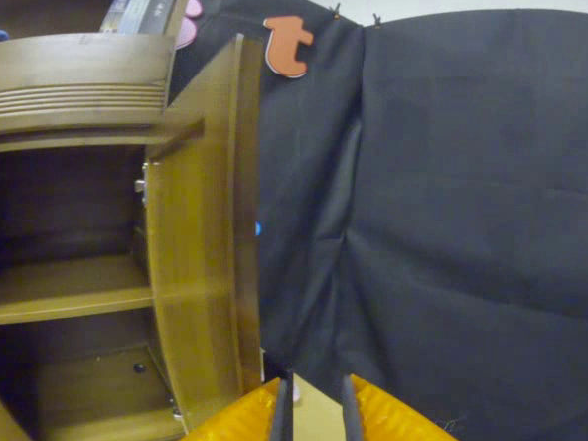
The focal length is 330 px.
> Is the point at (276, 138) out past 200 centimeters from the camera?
no
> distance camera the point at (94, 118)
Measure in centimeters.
I'd estimate 25.0 centimeters.
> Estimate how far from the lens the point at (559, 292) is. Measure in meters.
Estimated at 0.461 meters.
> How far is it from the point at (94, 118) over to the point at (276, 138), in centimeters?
Approximately 53.6 centimeters.
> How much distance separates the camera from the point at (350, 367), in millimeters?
I'd say 868 millimeters.
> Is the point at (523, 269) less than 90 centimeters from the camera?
yes
